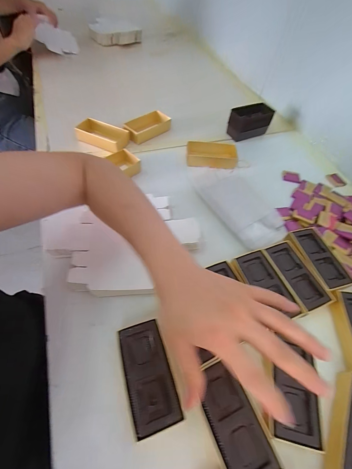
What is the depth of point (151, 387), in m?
0.264
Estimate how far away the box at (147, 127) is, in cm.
58.7
